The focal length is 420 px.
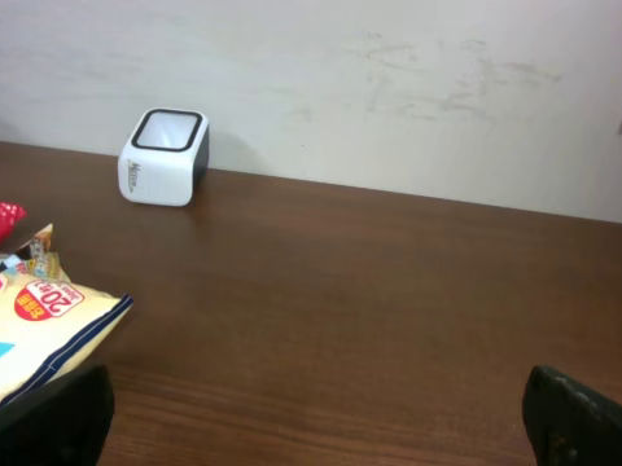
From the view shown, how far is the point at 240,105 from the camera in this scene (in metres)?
0.60

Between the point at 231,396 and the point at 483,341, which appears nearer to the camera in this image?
the point at 231,396

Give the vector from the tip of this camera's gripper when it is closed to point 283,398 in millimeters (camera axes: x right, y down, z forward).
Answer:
(-20, 81, 198)

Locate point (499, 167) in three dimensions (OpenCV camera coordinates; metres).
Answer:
(0.271, -0.094, 0.598)

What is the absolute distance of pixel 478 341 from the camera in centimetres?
36.1

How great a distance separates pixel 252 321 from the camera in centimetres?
35.8

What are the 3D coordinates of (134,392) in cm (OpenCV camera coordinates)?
(-12.0, 10.9, 28.7)

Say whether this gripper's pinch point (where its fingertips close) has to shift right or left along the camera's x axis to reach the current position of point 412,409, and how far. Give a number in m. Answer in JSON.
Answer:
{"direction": "right", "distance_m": 0.070}

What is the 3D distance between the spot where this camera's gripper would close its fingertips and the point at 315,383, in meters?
0.23

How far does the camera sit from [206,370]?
12.12 inches

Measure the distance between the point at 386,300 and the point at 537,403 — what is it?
312mm

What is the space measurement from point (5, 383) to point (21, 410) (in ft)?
0.71

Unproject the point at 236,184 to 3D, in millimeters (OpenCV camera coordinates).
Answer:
(-107, -70, 606)

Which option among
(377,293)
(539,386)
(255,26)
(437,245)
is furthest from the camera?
(255,26)

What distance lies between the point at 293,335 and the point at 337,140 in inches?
13.47

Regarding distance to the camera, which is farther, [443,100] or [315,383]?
[443,100]

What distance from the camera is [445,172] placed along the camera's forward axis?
61.2 centimetres

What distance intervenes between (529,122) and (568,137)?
0.197 feet

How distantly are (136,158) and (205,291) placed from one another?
0.696ft

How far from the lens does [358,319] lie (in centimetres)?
37.3

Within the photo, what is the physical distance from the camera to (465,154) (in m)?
0.59

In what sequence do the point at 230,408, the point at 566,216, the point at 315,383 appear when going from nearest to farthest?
the point at 230,408 → the point at 315,383 → the point at 566,216

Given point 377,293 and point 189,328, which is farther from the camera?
point 377,293

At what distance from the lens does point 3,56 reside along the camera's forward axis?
1.981ft

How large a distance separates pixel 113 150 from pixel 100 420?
644 mm

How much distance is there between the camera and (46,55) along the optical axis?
59.5 centimetres

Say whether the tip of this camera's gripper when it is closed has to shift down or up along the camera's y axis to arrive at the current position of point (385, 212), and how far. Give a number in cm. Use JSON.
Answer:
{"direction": "up", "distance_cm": 6.2}
